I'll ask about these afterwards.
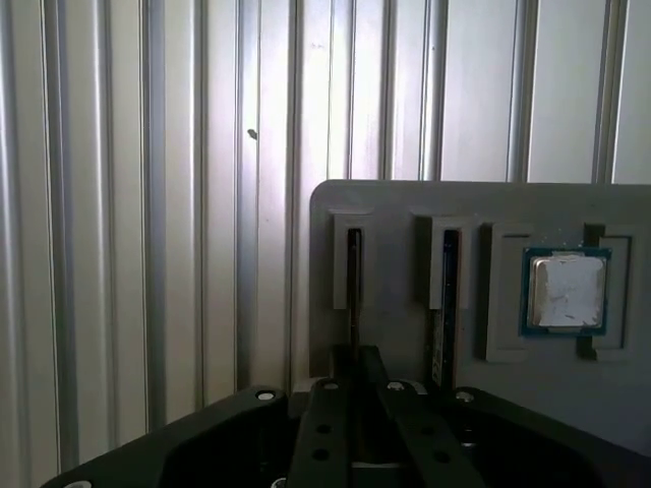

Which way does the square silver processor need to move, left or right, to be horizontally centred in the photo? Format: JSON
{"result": "left"}
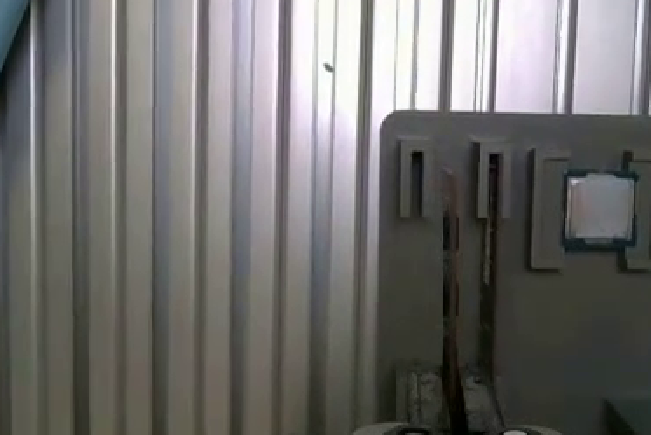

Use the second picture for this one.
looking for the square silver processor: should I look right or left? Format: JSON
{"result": "right"}
